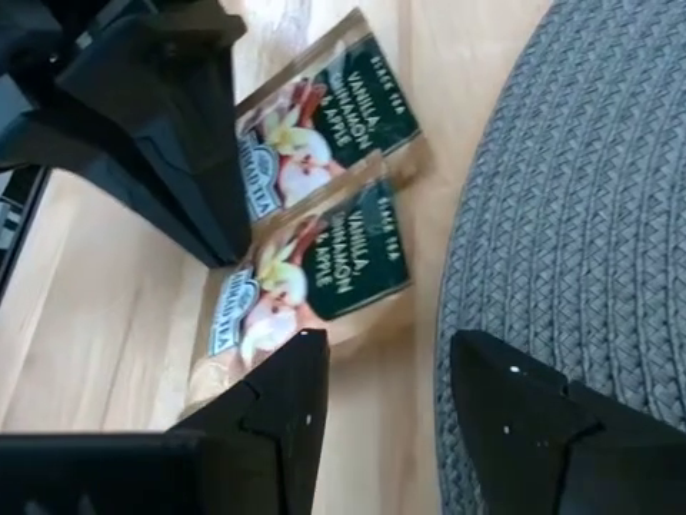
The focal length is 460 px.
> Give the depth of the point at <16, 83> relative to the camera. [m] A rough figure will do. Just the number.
0.13
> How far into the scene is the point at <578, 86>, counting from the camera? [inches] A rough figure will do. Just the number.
4
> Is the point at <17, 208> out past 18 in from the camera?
no
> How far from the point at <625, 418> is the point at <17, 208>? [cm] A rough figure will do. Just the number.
30
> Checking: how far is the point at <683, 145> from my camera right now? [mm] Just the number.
91
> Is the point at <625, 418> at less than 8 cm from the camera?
yes
